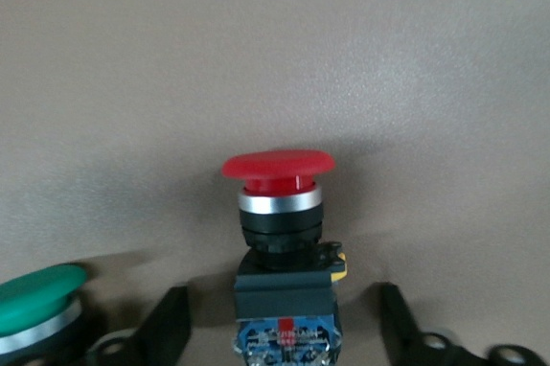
Input: Seen from my wrist camera, is the red button at column 280, row 246 above or below my line, and how far?
Output: Up: 33 mm.
